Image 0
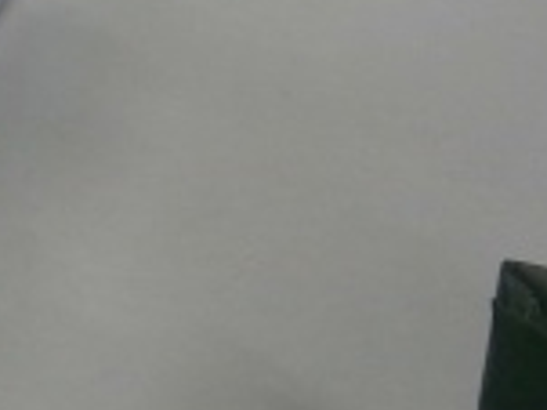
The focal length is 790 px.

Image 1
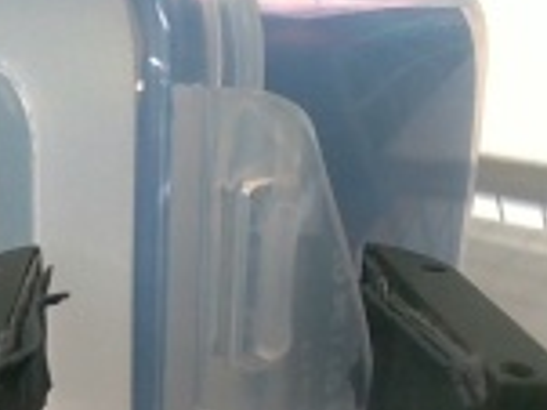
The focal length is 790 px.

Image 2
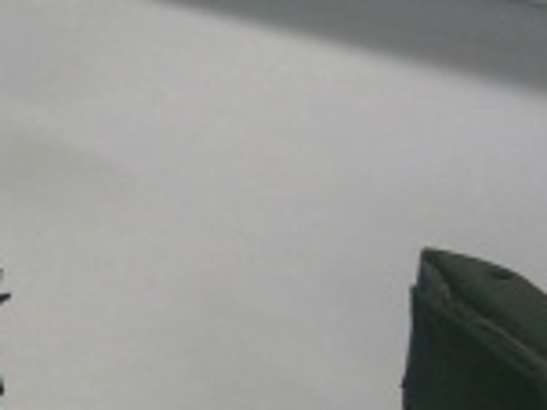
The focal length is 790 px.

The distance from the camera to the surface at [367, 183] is 24.0 centimeters.
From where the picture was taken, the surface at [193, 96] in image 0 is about 17.9 centimeters away.
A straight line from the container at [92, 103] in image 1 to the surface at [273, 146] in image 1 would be 2.3 centimeters long.
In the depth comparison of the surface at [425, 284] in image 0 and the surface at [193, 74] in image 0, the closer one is the surface at [425, 284] in image 0.
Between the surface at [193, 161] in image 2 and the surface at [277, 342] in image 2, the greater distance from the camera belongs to the surface at [193, 161] in image 2.
